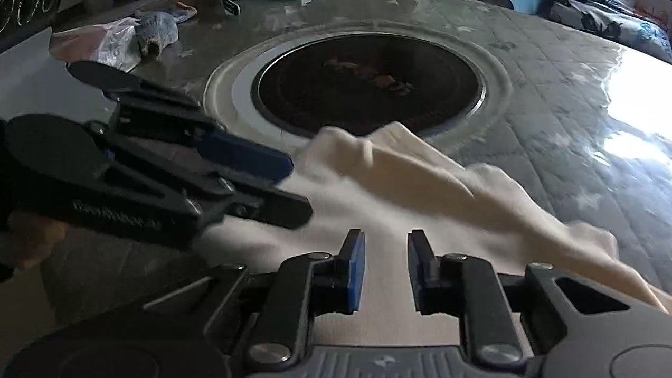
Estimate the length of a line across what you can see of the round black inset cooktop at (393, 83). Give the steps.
Real size ≈ 20.5 cm
Endpoints: (252, 87), (482, 81)
Apparent size = √((482 - 252)² + (87 - 81)²) = 230 px
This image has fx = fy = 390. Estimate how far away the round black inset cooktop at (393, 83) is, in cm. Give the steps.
Depth = focal length · real size / apparent size = 390 · 20.5 / 230 = 34.8 cm
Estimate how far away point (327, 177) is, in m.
0.213
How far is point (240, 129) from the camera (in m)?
0.283
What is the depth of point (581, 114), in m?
0.304
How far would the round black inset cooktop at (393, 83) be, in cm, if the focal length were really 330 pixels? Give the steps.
Depth = focal length · real size / apparent size = 330 · 20.5 / 230 = 29.4 cm
